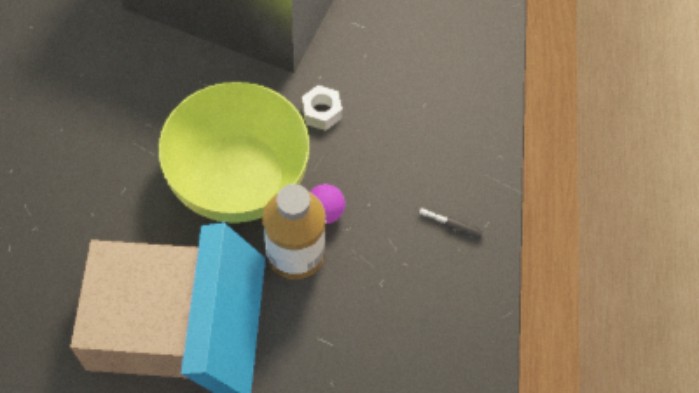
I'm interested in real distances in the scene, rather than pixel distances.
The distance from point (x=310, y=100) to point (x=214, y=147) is 11 centimeters.
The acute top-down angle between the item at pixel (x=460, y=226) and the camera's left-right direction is 23°.
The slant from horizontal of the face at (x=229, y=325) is 65°.
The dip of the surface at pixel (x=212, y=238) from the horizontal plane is 24°.
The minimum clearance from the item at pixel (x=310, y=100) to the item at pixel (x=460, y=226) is 14 centimeters.
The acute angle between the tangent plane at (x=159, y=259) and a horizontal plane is 0°.
